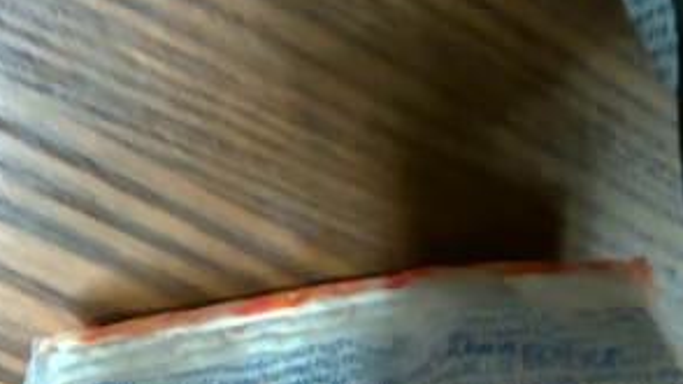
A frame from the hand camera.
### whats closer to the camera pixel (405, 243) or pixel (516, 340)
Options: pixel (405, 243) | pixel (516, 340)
pixel (516, 340)

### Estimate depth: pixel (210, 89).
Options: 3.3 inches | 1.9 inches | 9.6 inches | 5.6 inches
3.3 inches

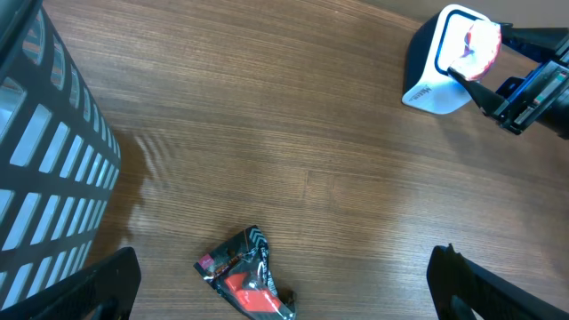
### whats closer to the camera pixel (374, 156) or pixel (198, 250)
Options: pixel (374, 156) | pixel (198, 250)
pixel (198, 250)

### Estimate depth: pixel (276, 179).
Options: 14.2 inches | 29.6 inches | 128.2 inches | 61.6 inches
14.2 inches

